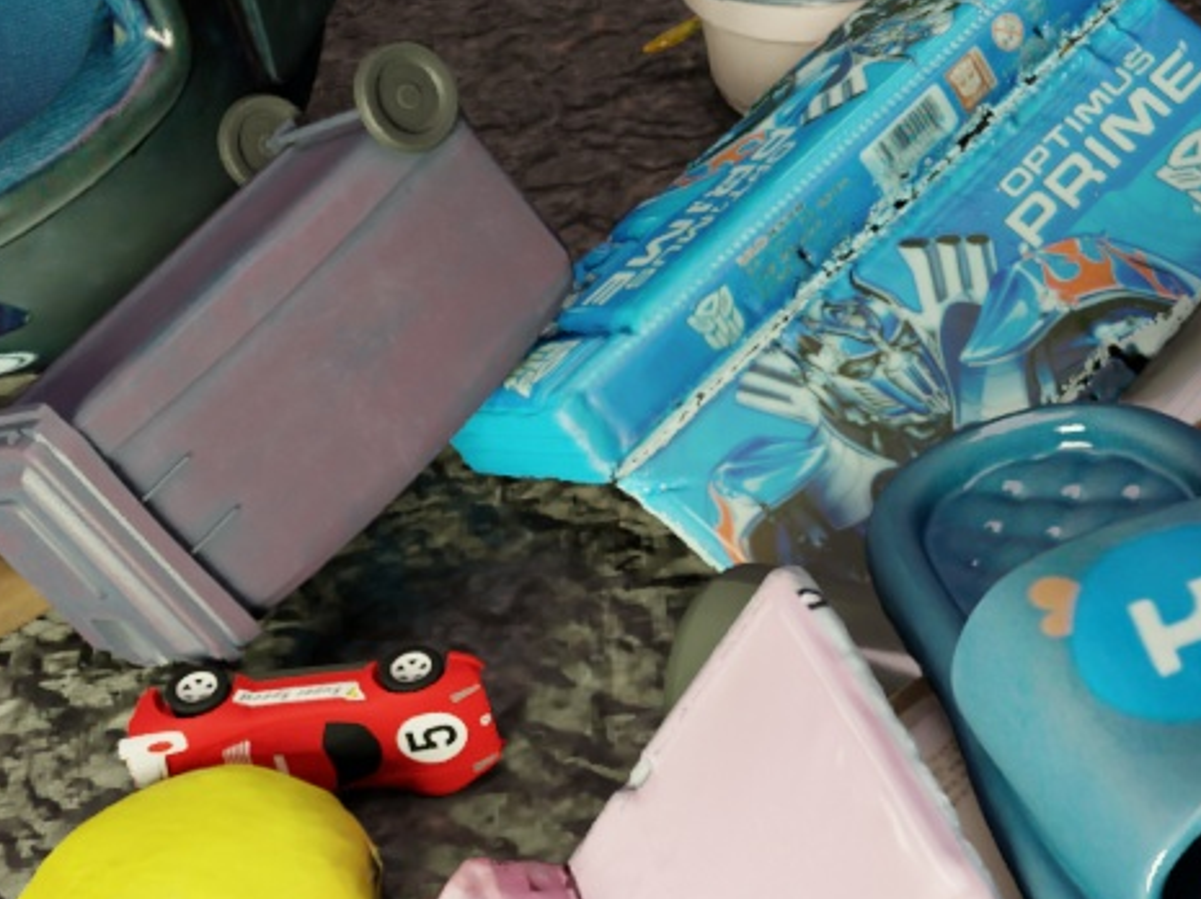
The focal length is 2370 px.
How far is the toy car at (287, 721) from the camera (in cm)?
60.6
